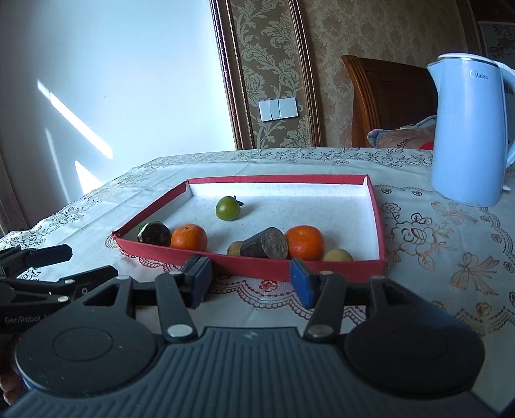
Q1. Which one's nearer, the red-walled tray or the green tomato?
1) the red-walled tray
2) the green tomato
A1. 1

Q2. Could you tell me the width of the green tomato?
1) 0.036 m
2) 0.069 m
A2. 1

